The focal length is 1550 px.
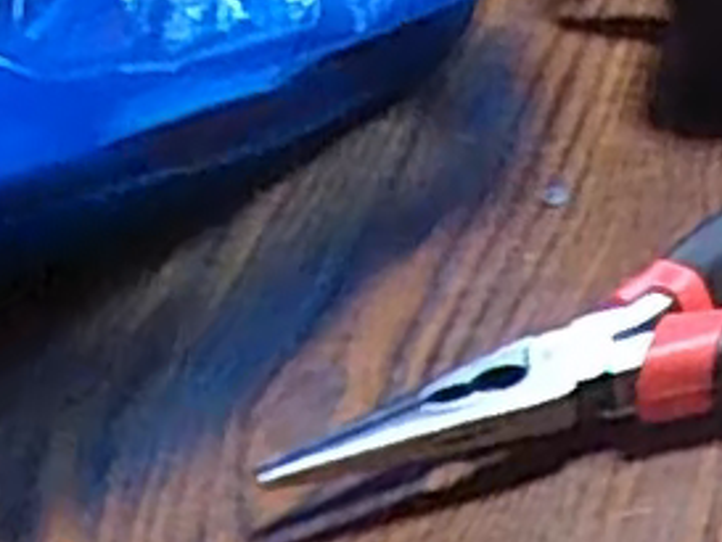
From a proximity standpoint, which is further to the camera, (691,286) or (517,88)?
(517,88)

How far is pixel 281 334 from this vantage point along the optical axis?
31.3 cm

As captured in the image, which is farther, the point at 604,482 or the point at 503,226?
the point at 503,226

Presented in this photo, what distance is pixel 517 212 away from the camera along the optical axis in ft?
1.100

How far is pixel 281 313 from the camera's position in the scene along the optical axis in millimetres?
318

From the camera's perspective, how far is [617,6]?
39.0 cm

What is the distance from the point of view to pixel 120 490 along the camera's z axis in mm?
288

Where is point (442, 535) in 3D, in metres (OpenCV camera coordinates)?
(0.014, 0.046, 0.271)

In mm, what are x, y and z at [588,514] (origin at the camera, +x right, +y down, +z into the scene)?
(40, 43, 269)

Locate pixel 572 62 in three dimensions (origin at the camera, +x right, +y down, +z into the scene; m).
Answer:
(0.051, -0.050, 0.372)

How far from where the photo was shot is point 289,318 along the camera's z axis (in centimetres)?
31.6

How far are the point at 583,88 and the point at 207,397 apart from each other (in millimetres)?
122

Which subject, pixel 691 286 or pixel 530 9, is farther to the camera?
pixel 530 9

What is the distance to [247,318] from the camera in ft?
1.045

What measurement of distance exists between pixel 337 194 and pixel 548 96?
0.191ft

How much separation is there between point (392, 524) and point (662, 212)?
9.8 cm

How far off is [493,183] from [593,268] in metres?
0.036

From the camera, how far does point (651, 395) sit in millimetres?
272

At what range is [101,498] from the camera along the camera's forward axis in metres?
0.286

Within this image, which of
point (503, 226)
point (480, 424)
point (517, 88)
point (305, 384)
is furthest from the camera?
point (517, 88)

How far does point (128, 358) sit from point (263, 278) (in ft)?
0.110

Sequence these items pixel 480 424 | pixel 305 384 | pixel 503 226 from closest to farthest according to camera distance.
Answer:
pixel 480 424 < pixel 305 384 < pixel 503 226

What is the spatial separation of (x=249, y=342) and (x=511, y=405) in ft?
0.216
